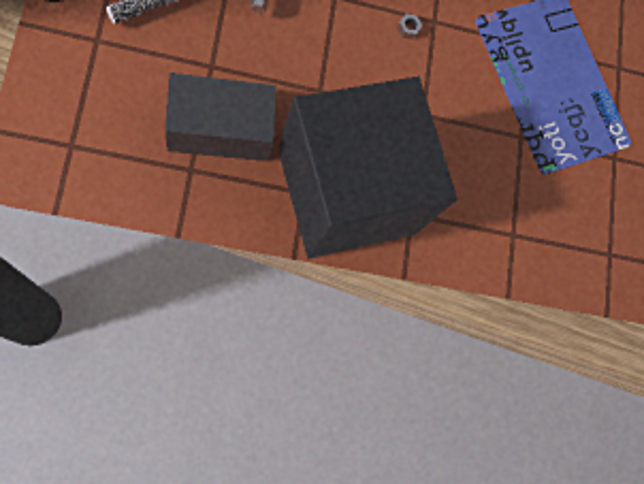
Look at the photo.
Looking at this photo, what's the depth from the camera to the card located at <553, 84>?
324 mm
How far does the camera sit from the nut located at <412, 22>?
316 mm
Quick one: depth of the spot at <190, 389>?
1029 mm
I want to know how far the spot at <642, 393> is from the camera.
314 mm
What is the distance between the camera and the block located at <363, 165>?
239 mm
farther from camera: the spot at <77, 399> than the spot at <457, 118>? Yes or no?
yes
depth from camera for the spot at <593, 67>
331 mm
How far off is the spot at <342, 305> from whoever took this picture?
1111 mm
